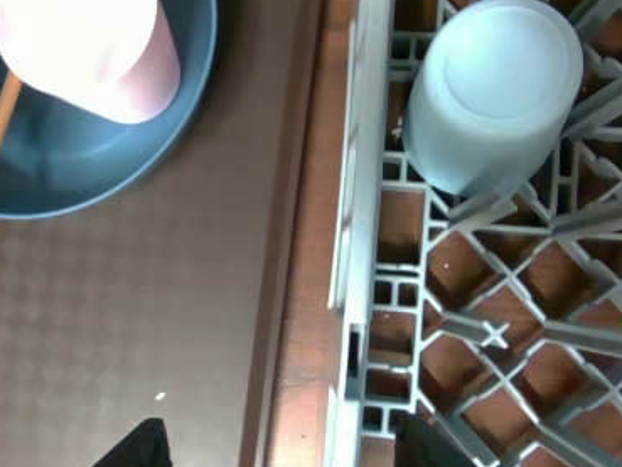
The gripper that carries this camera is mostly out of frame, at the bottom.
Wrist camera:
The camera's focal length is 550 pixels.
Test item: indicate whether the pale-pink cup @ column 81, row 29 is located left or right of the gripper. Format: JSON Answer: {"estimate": "left"}
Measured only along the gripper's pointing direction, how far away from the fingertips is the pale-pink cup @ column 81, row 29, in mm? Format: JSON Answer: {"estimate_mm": 189}
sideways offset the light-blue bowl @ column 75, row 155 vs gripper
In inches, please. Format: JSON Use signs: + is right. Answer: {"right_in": -4.6}
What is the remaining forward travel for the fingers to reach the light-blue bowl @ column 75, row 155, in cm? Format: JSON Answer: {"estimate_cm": 25.1}
